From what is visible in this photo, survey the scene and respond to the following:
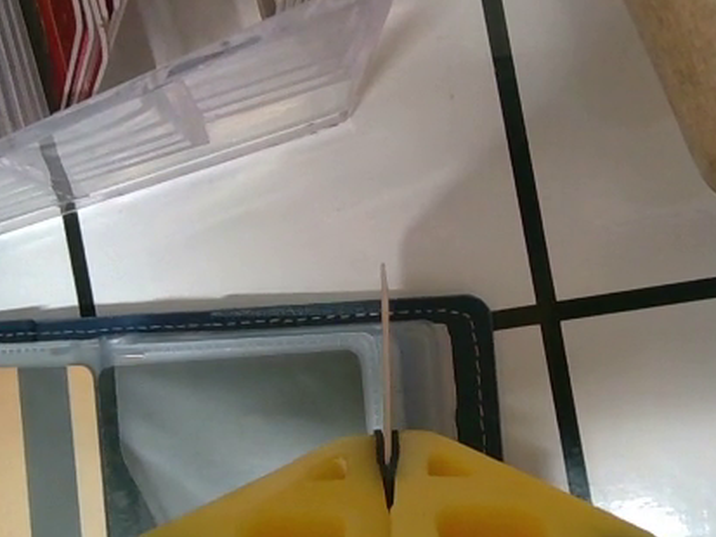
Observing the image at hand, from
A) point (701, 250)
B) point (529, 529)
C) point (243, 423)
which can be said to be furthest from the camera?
point (243, 423)

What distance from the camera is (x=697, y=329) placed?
130 millimetres

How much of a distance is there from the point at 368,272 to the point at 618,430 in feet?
0.19

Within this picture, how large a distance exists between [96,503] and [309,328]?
0.06 m

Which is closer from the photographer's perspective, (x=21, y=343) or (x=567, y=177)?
(x=567, y=177)

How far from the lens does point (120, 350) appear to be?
0.507ft

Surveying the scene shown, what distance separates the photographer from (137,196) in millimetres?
150

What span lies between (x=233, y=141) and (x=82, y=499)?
84 millimetres

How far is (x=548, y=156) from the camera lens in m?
0.13

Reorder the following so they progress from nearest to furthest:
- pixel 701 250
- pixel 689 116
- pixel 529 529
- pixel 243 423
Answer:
pixel 529 529
pixel 689 116
pixel 701 250
pixel 243 423

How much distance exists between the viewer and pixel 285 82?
4.17 inches

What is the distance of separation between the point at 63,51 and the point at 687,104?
0.296ft

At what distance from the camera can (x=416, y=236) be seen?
0.14 metres

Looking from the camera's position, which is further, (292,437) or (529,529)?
(292,437)

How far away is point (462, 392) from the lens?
0.14 metres

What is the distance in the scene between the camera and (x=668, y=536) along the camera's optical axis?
135 mm

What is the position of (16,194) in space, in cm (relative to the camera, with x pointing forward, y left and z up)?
(13.1, 6.5, 1.4)

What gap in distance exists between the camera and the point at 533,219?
0.13 metres

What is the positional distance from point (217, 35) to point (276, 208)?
0.04 m

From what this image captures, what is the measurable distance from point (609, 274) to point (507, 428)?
37mm

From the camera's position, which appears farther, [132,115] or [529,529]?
[132,115]

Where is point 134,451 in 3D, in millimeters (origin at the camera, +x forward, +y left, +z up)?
(155, 49, -40)

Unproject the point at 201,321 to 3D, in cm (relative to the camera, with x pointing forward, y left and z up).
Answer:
(15.0, 3.4, -1.1)
